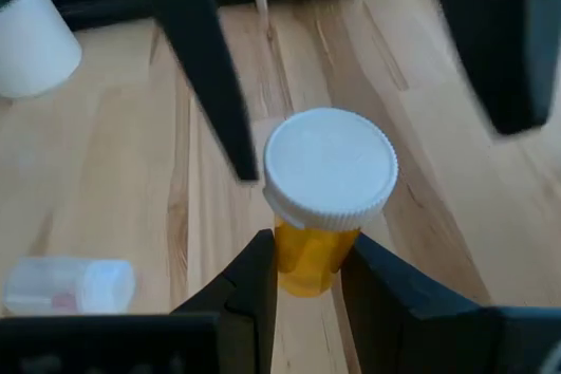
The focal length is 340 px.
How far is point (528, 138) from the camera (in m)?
0.250
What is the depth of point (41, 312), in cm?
20.1
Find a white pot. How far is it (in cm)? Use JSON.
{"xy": [15, 44], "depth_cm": 29.6}
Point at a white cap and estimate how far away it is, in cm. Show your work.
Location: (330, 159)
Opposite edges: (264, 167), (396, 171)
Apparent span = √((396 - 264)² + (171 - 167)²) = 132 px
True span ≈ 2.6 cm
Depth = focal length · true span / apparent span = 340 · 2.6 / 132 = 6.7 cm
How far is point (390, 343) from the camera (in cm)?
6.7
